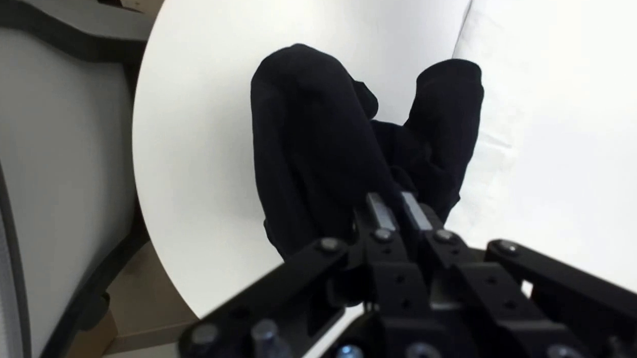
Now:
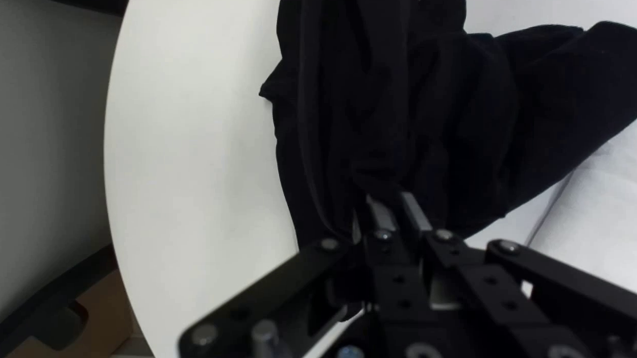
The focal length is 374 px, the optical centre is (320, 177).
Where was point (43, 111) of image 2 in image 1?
[95, 144]
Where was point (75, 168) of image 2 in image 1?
[114, 181]
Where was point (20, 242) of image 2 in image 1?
[89, 237]
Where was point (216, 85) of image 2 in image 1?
[214, 112]
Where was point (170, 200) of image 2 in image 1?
[190, 192]
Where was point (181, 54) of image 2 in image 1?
[188, 95]
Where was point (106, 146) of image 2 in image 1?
[138, 163]
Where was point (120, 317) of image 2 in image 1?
[108, 324]
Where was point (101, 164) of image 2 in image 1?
[128, 177]
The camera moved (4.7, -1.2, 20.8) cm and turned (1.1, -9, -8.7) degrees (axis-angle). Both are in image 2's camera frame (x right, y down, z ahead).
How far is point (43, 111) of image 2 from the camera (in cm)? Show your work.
Match in image 1: (95, 144)
Lens distortion: small
Corrected for the turn = (95, 144) rotated by (-1.1, 9, 8.7) degrees = (175, 127)
Disparity in x = 175 - 43 = 132 px
Pixels from centre = 175 - 320 = -145 px
Depth = (focal length × move right - pixels from centre × move ahead) / disparity = (374 × 4.7 - (-145) × 20.8) / 132 = (1757.8 - (-3016)) / 132 = 4773.8 / 132 = 36.2 cm
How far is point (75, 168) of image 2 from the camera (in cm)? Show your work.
Match in image 1: (114, 181)
Lens distortion: small
Corrected for the turn = (114, 181) rotated by (-1.1, 9, 8.7) degrees = (186, 163)
Disparity in x = 186 - 75 = 111 px
Pixels from centre = 186 - 320 = -134 px
Depth = (focal length × move right - pixels from centre × move ahead) / disparity = (374 × 4.7 - (-134) × 20.8) / 111 = (1757.8 - (-2787.2)) / 111 = 4545 / 111 = 40.9 cm
